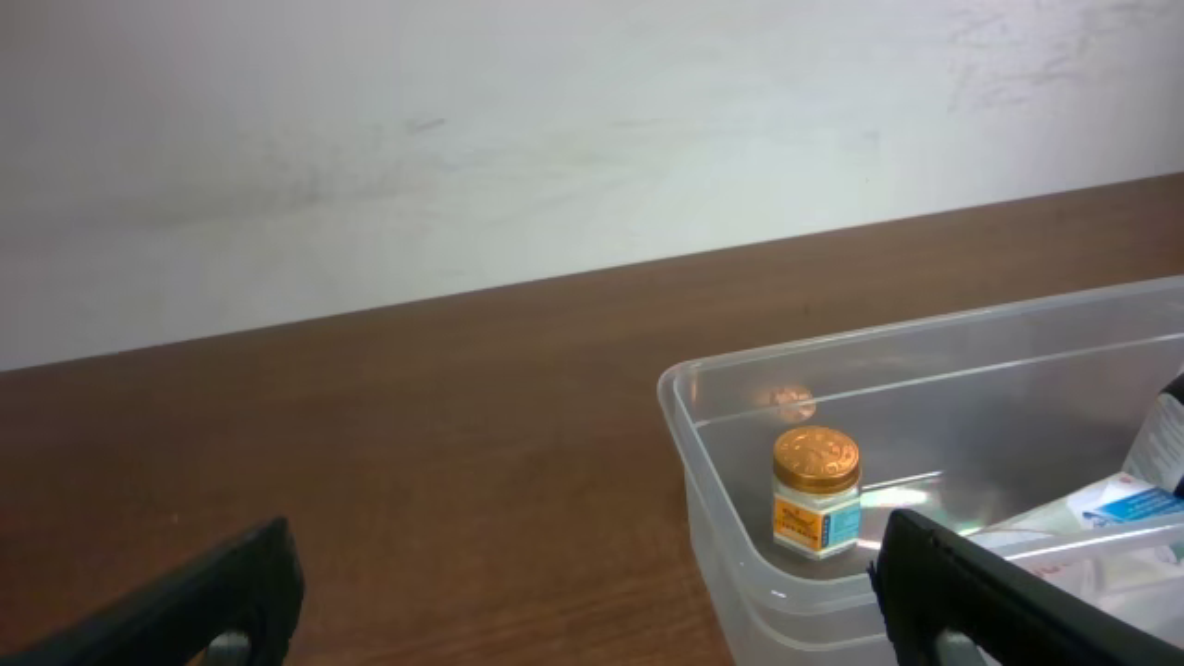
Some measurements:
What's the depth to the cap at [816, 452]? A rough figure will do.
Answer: approximately 11 in
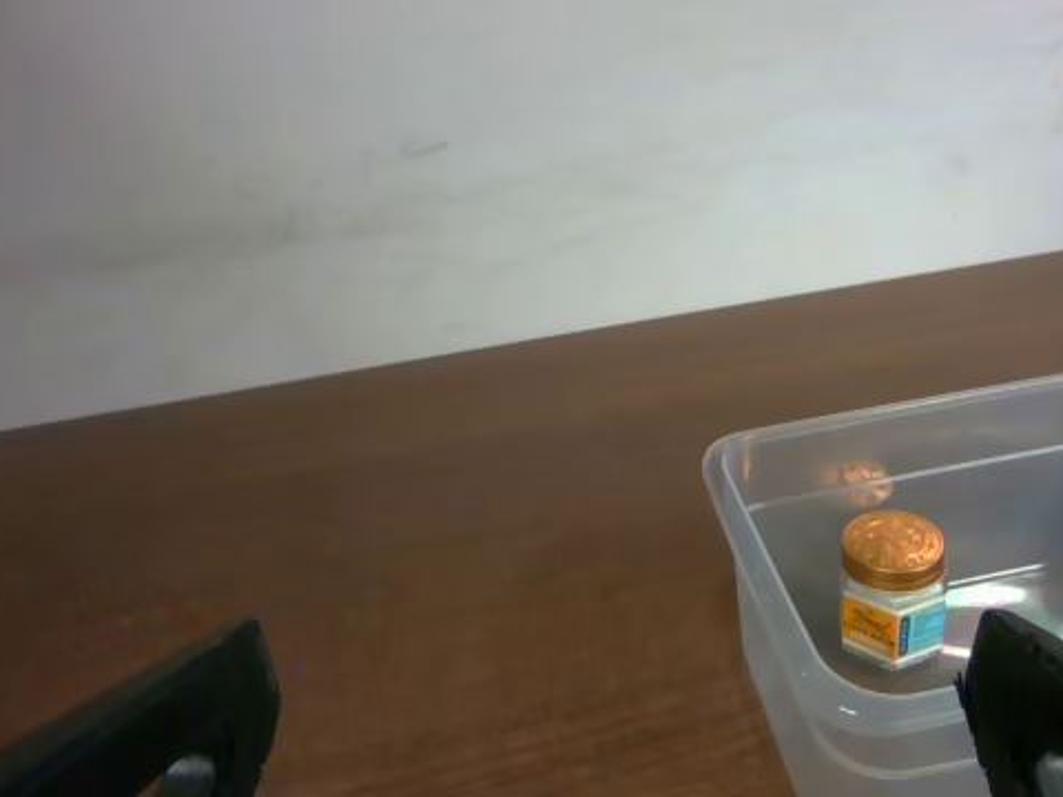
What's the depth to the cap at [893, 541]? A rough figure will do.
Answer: approximately 11 in
